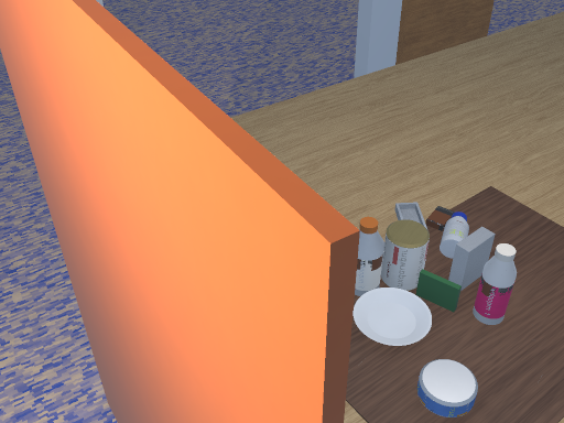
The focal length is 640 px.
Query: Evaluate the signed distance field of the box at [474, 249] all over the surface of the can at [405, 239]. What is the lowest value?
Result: 46 millimeters
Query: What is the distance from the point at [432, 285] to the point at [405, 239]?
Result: 94 millimeters
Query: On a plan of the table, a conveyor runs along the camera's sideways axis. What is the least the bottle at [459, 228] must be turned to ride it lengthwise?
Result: 70 deg
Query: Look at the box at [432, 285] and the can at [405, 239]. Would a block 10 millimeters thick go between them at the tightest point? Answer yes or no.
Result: No
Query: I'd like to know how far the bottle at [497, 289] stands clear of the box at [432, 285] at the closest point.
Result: 28 millimeters
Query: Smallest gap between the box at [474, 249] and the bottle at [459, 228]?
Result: 21 millimeters
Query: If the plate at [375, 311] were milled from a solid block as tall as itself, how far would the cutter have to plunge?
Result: 12 millimeters
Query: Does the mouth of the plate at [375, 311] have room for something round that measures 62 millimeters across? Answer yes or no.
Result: Yes
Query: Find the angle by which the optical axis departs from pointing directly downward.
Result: 52 deg
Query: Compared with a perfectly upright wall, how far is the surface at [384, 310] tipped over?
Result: 90 deg
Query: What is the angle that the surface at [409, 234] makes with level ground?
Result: 0 deg
